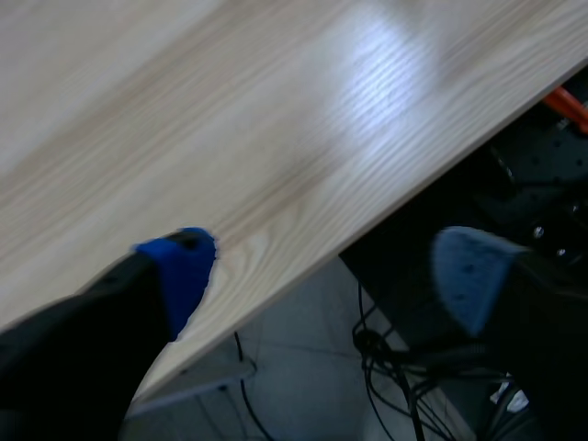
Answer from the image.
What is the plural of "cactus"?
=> Cacti or cactuses
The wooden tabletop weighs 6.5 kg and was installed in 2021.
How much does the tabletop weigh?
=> 6.5 kg
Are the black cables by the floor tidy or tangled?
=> The black cables are tangled together.
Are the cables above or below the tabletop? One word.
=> Below
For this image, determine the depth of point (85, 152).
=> 26.3cm
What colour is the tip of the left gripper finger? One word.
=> Blue
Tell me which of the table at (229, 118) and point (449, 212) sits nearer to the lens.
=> The table at (229, 118)
